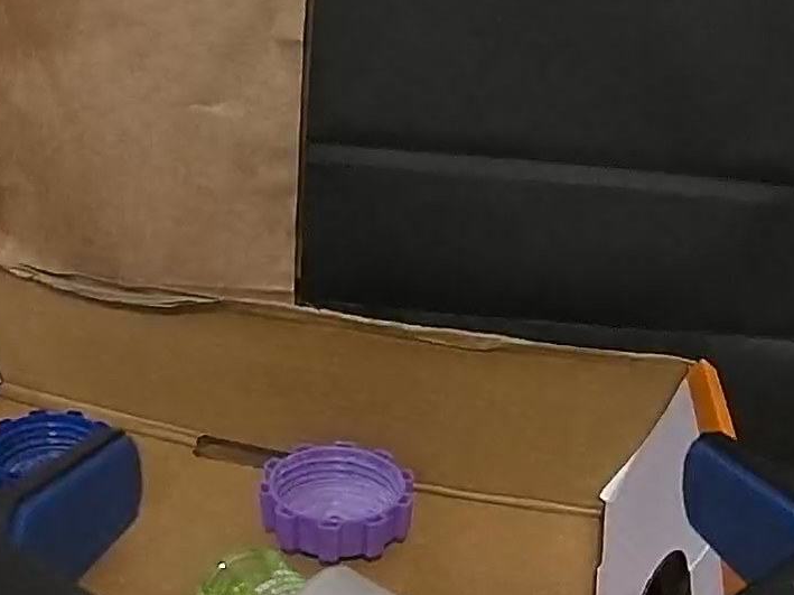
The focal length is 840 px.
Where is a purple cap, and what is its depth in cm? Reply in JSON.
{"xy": [335, 501], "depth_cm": 27.5}
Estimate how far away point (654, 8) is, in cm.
29.3
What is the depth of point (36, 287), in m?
0.34
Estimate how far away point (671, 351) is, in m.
0.33
